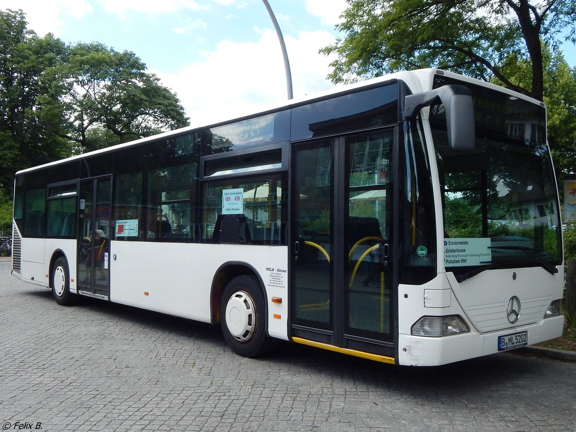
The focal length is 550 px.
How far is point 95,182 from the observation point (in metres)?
10.5

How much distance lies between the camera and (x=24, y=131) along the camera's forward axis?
115 ft

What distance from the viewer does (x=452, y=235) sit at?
5047 millimetres

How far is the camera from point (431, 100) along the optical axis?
4848mm

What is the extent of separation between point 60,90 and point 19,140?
14.1 feet

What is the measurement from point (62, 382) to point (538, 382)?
5021 millimetres

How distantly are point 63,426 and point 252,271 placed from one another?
114 inches

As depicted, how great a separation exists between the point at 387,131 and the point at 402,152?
0.32m

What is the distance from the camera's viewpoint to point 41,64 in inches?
1428

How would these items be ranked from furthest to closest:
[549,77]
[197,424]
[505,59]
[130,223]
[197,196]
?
[549,77] > [505,59] > [130,223] > [197,196] > [197,424]

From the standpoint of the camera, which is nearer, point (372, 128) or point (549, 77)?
point (372, 128)

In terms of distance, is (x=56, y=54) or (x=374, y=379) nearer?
(x=374, y=379)

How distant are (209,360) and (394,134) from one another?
12.1 feet

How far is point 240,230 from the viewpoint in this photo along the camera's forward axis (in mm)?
6980

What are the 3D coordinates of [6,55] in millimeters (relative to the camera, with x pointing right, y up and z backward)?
(-17960, 10230, -35125)

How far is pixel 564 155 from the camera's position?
2900 cm

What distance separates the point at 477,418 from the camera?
466 centimetres

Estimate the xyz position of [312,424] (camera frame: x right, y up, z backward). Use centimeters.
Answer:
(20, -172, -452)

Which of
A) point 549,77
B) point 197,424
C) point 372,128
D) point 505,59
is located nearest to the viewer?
point 197,424

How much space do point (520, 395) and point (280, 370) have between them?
2560 millimetres

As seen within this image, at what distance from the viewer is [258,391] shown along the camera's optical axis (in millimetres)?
5477

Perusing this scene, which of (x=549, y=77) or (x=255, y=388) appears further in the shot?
(x=549, y=77)

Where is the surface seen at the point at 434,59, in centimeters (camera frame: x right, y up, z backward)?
(312, 333, -1168)
